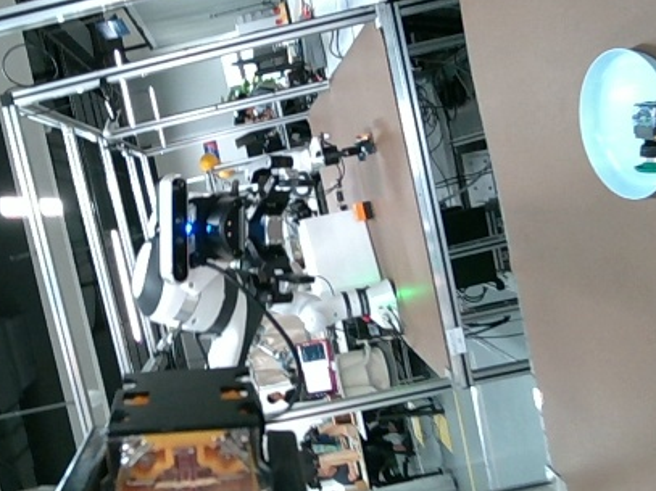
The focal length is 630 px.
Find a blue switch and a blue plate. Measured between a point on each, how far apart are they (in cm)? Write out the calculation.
Blue switch: pixel (651, 119), depth ≈ 69.6 cm
Blue plate: pixel (616, 123), depth ≈ 77.8 cm
Difference in the image plane ≈ 1.6 cm
Depth difference = 77.8 − 69.6 = 8.2 cm
Distance = √(difference in the image plane² + depth difference²) = √(1.6² + 8.2²) = 8.4 cm
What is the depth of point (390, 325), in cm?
257.2
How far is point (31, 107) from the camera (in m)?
2.162
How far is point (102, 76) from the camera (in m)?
1.955
